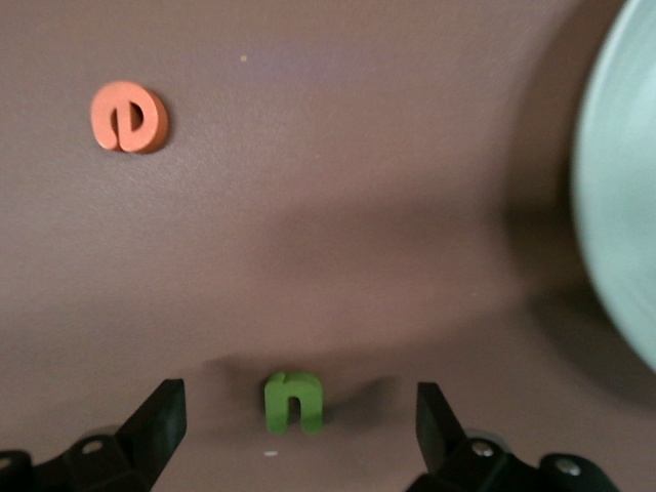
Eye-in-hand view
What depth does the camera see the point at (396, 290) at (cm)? 16.1 cm.
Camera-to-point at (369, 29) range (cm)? 14.7 cm.
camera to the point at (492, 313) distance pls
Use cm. 16.0 cm.
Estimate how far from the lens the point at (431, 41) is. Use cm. 14.6 cm.
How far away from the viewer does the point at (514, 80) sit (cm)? 14.7 cm.
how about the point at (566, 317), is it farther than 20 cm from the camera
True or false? False.
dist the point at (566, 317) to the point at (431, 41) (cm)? 12.0 cm.
